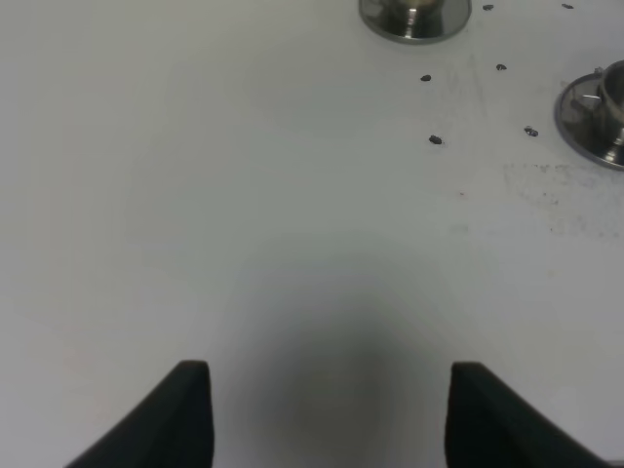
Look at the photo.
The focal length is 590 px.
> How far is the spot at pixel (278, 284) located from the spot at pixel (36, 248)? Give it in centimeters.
Around 14.7 cm
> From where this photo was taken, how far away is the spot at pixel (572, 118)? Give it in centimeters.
Around 42.4 cm
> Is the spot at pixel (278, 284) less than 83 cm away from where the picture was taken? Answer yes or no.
Yes
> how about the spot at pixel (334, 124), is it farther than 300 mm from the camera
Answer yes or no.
Yes
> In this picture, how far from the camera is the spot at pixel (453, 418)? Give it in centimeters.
Around 11.8 cm
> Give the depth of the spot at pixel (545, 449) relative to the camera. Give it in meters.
Around 0.087 m
